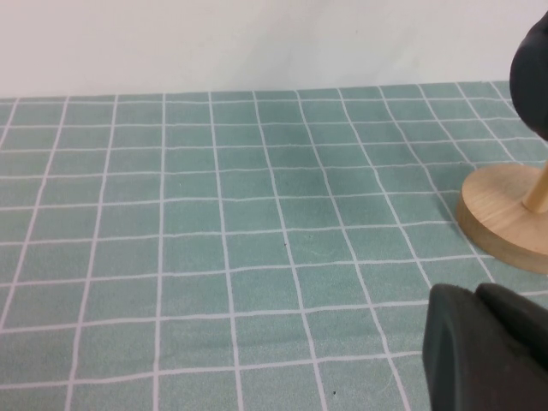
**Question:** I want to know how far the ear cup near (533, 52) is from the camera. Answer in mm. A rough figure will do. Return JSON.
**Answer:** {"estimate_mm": 310}

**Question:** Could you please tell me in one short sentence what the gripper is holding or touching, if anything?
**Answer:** The gripper doesn't appear to be holding or touching anything.

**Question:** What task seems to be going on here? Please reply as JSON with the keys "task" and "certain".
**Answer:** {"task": "possibly approaching the black item on the wooden stand", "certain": false}

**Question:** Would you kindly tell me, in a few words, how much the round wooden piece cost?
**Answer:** Can't tell from the photo.

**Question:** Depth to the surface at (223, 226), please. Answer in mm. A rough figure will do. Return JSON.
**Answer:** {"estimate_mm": 450}

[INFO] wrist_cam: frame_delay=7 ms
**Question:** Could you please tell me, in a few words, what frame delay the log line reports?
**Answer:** 7 ms

